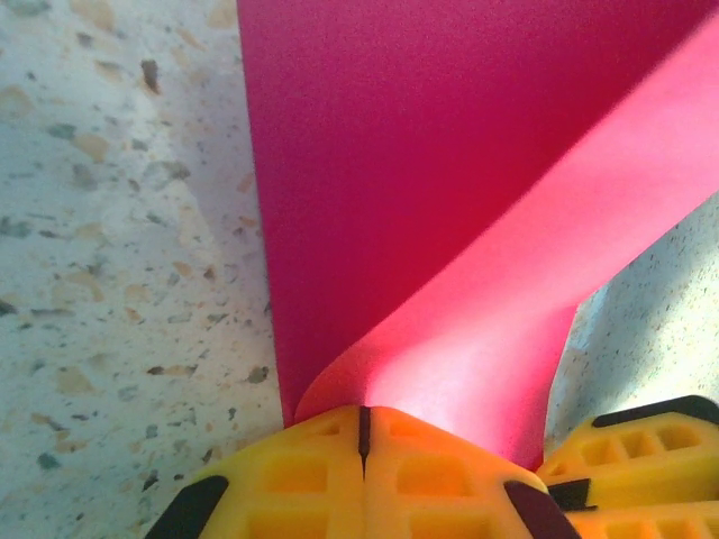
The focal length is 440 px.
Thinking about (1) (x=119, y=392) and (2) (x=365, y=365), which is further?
(2) (x=365, y=365)

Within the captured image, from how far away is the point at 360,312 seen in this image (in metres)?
0.072

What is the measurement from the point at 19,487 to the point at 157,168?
0.046m

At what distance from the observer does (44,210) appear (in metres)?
0.051

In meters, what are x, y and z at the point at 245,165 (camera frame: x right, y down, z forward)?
(-0.017, -0.015, 0.063)

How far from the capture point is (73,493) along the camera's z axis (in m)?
0.062

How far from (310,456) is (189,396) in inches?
0.84

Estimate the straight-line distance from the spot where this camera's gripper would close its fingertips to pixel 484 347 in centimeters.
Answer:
3.7

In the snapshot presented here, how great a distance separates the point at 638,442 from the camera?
0.472 ft

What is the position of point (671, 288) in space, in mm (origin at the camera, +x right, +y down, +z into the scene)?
(141, 9, 196)

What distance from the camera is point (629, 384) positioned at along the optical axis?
20.2 centimetres

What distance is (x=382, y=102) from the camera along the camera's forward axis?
6.0 centimetres

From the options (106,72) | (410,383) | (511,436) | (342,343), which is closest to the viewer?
(106,72)

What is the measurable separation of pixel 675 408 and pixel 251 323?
5.90 inches

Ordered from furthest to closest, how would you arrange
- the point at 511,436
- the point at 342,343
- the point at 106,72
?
the point at 511,436 → the point at 342,343 → the point at 106,72

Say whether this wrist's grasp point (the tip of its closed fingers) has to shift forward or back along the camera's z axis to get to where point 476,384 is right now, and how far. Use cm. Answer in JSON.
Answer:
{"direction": "forward", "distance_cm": 2.3}

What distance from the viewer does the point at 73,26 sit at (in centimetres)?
4.7

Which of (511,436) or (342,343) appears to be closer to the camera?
(342,343)

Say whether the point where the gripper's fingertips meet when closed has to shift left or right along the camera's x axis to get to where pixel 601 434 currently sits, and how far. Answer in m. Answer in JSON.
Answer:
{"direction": "right", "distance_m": 0.082}

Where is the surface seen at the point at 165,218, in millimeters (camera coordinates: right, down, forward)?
(-26, -7, 59)

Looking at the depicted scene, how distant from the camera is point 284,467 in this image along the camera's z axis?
0.070m

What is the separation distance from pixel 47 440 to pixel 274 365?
3.4 cm

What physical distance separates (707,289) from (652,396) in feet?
0.215

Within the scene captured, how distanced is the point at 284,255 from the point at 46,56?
38mm

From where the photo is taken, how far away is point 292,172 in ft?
0.209

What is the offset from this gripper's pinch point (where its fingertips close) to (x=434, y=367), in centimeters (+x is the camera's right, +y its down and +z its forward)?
(1.6, -1.1, 0.8)

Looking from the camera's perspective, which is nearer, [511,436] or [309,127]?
[309,127]
